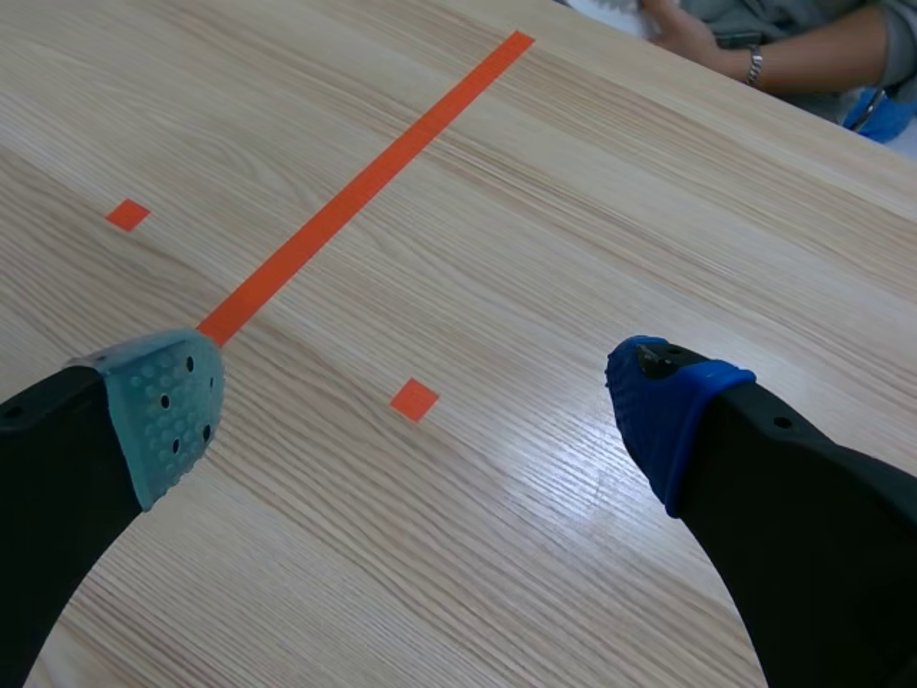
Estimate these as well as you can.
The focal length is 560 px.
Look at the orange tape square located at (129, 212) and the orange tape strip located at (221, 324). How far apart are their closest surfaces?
8.3cm.
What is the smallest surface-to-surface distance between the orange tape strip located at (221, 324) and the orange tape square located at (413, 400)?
9.7cm.
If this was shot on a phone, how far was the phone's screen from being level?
29°.
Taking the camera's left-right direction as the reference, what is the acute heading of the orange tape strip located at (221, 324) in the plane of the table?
57°.
